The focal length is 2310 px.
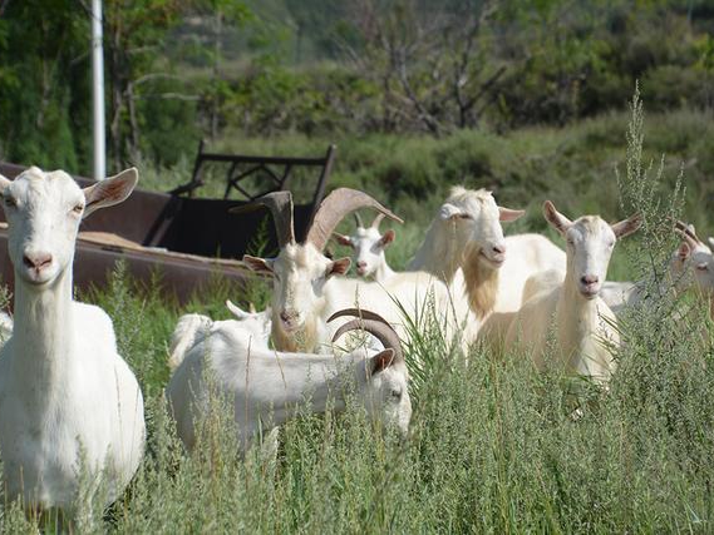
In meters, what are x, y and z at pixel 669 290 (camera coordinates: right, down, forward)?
(1.26, 0.09, 9.36)

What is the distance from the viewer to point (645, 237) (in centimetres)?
969

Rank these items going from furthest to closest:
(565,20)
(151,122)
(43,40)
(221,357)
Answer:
(565,20), (151,122), (43,40), (221,357)

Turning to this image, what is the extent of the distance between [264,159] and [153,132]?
1033 inches

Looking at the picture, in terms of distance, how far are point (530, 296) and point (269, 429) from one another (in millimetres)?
6824

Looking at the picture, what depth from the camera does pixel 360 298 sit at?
13.8m

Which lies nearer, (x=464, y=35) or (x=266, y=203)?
(x=266, y=203)

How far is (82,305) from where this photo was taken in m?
10.3

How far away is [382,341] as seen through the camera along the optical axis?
33.8 feet

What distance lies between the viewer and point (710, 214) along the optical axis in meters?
33.5

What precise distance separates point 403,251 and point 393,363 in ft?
52.2

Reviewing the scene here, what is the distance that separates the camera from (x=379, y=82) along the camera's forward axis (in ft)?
176

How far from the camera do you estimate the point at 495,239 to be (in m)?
15.3

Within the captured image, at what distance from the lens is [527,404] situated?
9105 mm

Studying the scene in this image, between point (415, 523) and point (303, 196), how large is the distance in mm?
29605

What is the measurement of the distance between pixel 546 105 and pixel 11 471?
49.7 meters

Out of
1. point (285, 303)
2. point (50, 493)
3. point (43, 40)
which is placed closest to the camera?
point (50, 493)

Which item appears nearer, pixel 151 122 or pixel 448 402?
pixel 448 402

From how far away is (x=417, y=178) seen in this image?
41225mm

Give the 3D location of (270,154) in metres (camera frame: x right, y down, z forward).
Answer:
(-1.79, -2.34, 47.93)

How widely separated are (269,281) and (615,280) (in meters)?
6.21

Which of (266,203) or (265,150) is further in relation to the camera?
(265,150)

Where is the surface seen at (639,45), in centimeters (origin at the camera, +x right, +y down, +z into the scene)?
(740, -582, 6066)
